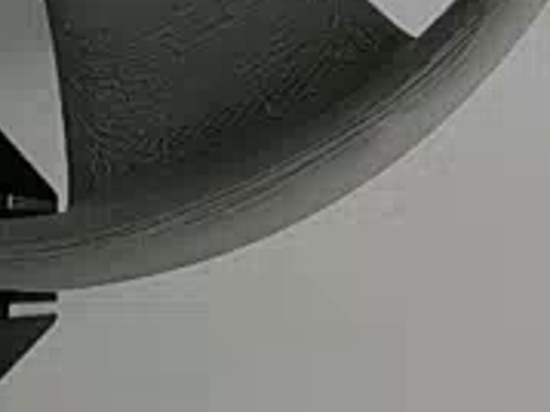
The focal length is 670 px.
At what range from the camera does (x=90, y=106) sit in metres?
0.151

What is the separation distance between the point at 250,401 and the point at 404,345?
0.305ft

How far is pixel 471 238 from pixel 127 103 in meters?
0.274

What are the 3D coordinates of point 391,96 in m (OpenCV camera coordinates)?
(0.022, -0.020, 0.125)

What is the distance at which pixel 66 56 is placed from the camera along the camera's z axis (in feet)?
0.498

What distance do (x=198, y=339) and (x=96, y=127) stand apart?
24.4cm

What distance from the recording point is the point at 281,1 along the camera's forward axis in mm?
147

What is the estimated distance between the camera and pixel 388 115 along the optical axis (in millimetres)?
124

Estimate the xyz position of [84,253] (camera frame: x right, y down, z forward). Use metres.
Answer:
(-0.036, 0.009, 0.127)

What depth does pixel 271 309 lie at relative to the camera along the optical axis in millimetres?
376

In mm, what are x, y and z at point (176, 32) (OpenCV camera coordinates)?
(-21, -37, 149)

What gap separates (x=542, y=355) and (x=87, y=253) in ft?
1.042

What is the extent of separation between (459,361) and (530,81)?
6.67 inches

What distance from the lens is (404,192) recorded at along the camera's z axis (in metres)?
0.381

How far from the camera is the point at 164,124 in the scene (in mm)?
148

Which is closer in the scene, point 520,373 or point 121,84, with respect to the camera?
point 121,84

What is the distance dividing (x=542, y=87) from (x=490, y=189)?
6.8cm

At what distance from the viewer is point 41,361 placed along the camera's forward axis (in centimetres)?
37.8

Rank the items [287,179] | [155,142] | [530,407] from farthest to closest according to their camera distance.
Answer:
[530,407] > [155,142] > [287,179]

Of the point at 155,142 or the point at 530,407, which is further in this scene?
the point at 530,407

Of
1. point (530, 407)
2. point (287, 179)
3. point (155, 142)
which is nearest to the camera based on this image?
point (287, 179)

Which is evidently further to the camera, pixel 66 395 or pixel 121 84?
pixel 66 395

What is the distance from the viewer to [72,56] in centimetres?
15.1
